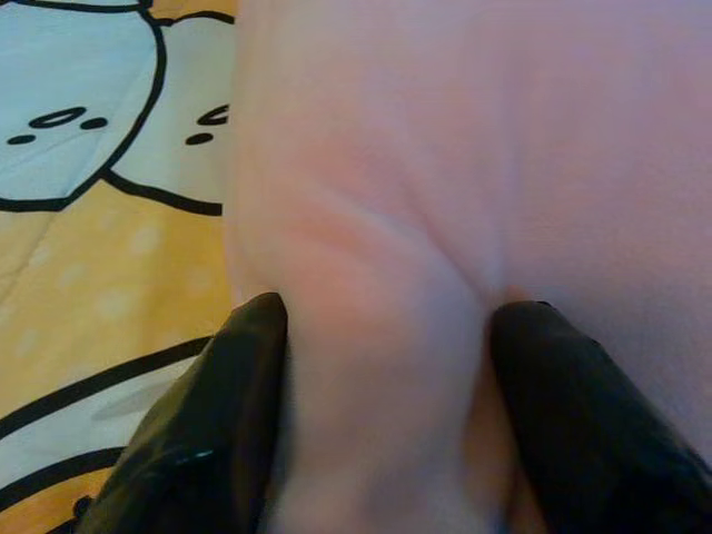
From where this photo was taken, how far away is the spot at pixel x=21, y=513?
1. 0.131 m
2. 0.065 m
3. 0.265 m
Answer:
1. 0.131 m
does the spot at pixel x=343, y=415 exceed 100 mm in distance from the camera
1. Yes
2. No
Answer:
2. No
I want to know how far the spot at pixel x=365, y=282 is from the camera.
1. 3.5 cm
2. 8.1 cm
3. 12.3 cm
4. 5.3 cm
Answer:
2. 8.1 cm
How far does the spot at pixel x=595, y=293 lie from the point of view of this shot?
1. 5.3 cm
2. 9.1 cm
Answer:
2. 9.1 cm
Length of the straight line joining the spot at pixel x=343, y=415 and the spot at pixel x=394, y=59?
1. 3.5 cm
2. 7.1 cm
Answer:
2. 7.1 cm
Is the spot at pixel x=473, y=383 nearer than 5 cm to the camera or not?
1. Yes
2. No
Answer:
2. No
